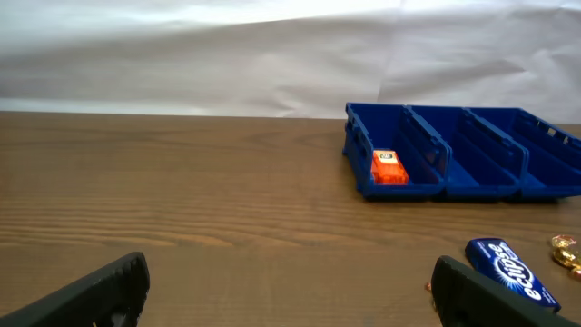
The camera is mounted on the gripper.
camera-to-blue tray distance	0.38 metres
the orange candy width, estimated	0.05 metres
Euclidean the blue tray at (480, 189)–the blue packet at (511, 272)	0.13 metres
